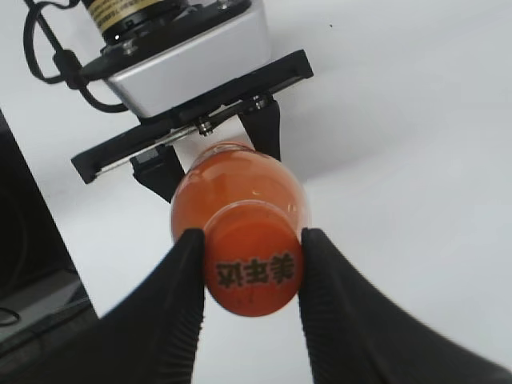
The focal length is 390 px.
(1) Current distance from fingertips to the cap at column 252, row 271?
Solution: 10mm
